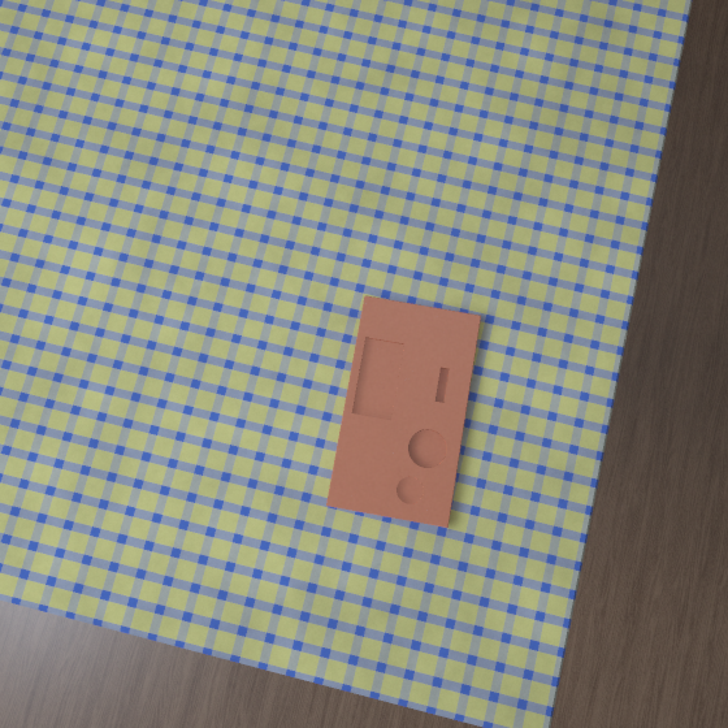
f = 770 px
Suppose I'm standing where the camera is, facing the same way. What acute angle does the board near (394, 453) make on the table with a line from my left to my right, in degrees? 80
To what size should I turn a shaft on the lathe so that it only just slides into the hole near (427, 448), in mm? 29
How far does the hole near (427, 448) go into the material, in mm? 5
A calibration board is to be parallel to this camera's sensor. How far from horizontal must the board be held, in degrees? 10
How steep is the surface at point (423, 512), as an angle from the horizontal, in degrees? 0
